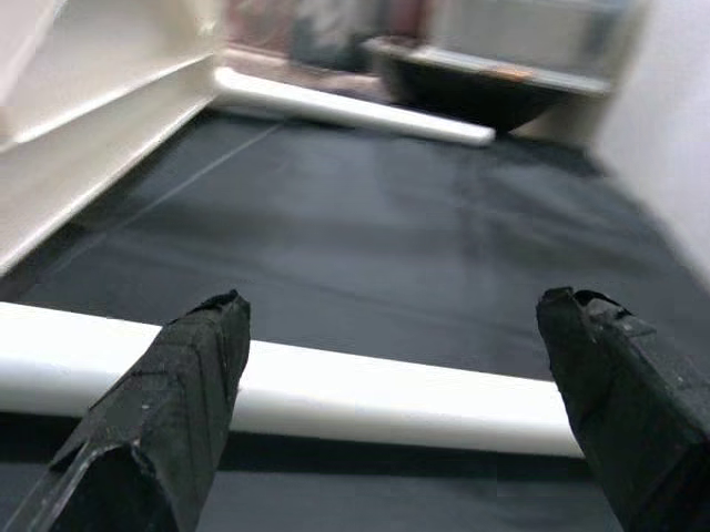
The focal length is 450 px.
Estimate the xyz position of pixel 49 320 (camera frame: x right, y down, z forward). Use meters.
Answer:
(-0.117, 0.022, 0.170)

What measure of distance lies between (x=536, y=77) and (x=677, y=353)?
27.95 inches

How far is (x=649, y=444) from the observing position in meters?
0.067

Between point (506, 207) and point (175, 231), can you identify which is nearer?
point (175, 231)

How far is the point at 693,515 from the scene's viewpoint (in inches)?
2.44

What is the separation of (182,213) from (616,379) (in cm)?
33.3

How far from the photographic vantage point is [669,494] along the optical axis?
6.4cm

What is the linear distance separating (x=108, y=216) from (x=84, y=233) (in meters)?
0.027

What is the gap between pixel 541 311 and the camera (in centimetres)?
10.1

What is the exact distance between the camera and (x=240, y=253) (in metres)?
0.313

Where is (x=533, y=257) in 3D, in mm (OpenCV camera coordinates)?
(151, -5, 375)

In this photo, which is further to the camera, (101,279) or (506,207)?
(506,207)

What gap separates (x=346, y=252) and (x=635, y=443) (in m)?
0.273

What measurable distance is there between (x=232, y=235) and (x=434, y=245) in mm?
161

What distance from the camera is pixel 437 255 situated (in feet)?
1.161

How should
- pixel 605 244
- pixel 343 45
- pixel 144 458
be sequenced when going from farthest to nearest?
pixel 343 45 > pixel 605 244 > pixel 144 458

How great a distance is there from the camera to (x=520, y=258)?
370 mm

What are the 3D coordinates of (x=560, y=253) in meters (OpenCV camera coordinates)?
(0.182, -0.009, 0.389)

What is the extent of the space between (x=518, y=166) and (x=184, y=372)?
58.9 centimetres

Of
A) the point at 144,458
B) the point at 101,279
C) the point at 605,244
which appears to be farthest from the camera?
the point at 605,244

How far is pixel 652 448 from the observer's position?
6.6 cm

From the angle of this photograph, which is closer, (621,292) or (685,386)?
(685,386)

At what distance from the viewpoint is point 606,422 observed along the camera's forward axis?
0.078 m
